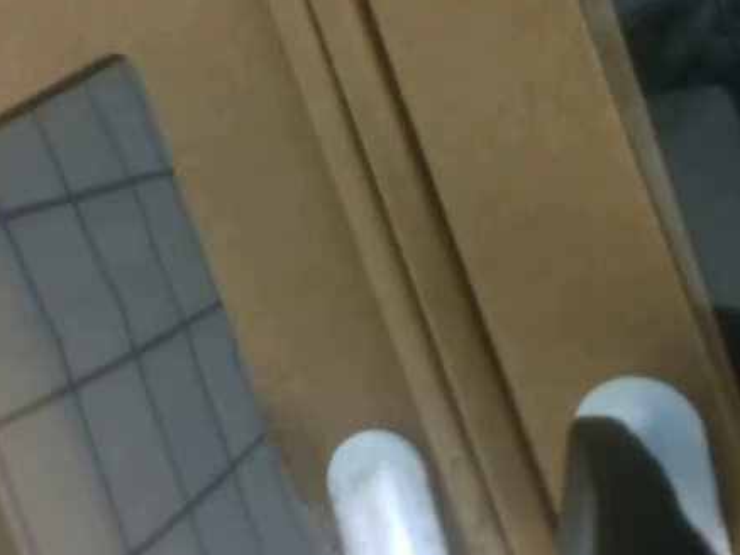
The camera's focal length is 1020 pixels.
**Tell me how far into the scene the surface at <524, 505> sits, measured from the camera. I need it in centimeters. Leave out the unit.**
14.5

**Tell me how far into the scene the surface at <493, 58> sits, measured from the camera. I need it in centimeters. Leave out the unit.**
13.7

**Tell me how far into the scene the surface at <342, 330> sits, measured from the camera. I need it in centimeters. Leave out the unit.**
15.4

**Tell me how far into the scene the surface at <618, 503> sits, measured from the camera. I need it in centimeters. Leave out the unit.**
9.2

